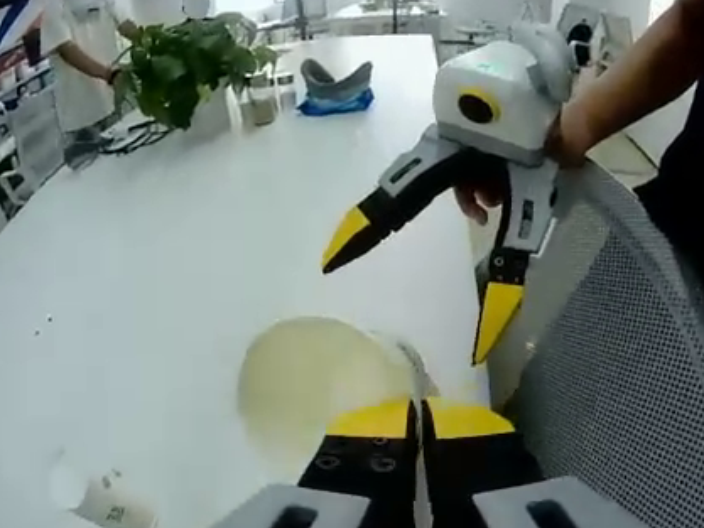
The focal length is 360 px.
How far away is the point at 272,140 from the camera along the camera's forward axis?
706mm

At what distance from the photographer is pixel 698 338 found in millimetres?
138

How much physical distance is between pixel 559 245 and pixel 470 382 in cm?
15.4

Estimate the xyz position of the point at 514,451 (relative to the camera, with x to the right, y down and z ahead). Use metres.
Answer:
(0.037, 0.047, 0.071)

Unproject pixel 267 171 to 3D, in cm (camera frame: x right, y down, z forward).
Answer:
(-15.4, -16.1, 61.1)

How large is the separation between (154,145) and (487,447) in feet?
3.206

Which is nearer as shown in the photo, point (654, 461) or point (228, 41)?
point (654, 461)

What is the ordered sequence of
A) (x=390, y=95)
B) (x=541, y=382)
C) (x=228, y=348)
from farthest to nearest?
(x=390, y=95)
(x=228, y=348)
(x=541, y=382)

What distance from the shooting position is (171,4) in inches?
171.82

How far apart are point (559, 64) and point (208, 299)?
16.18 inches

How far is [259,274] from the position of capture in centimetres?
42.6

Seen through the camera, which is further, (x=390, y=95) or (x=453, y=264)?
(x=390, y=95)

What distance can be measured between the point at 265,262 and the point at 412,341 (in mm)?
209

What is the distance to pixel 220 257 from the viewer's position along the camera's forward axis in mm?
456

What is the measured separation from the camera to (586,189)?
10.10 inches

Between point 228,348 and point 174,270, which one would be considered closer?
point 228,348

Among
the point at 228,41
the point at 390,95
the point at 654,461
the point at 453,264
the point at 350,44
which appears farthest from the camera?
the point at 350,44

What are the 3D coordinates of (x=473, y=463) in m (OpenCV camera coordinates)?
(0.026, 0.048, 0.071)

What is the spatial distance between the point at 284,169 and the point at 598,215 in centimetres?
50.1

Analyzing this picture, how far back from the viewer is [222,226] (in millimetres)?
503

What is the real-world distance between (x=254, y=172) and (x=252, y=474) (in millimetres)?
497

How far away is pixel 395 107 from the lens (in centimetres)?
77.0

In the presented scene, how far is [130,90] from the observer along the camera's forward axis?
2.050 feet
